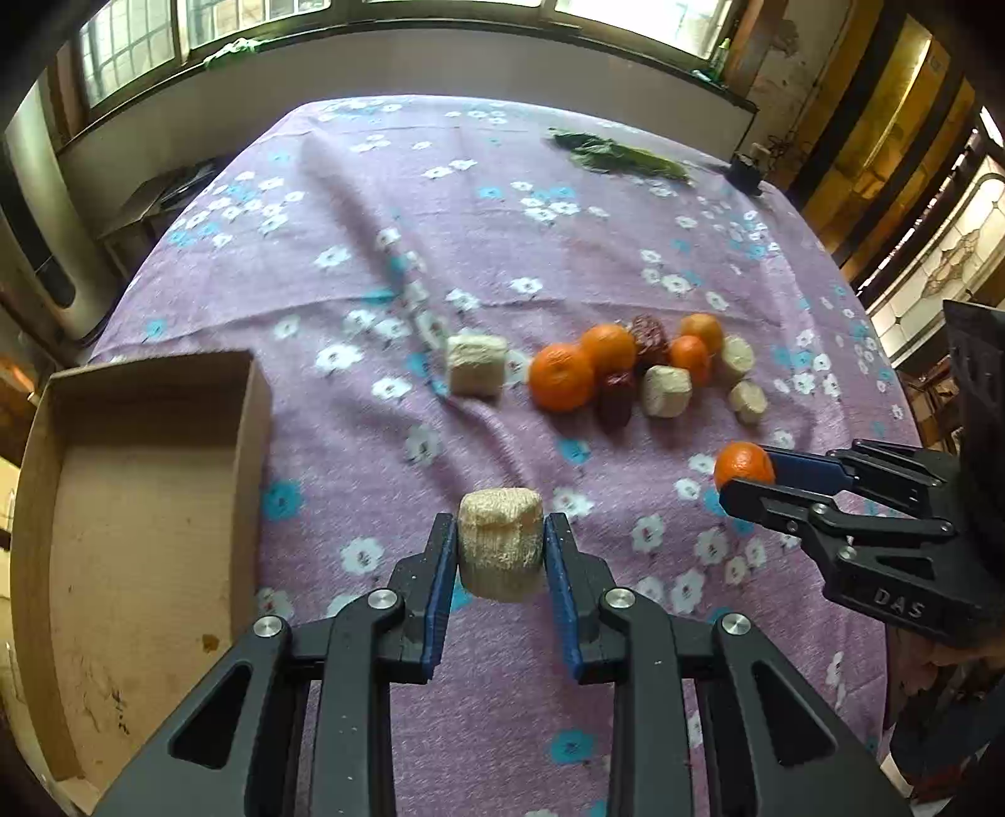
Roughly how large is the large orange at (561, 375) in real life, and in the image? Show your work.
Real size ≈ 3.6 cm
Endpoints: (561, 344), (561, 411)
Apparent size = 411 - 344 = 67 px
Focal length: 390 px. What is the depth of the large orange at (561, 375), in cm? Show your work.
Distance = focal length · real size / apparent size = 390 · 3.6 / 67 = 21.0 cm
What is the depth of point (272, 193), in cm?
28.6
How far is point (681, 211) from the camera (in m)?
0.36
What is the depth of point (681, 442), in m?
0.22
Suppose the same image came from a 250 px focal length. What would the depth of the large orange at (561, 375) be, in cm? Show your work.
Distance = focal length · real size / apparent size = 250 · 3.6 / 67 = 13.4 cm
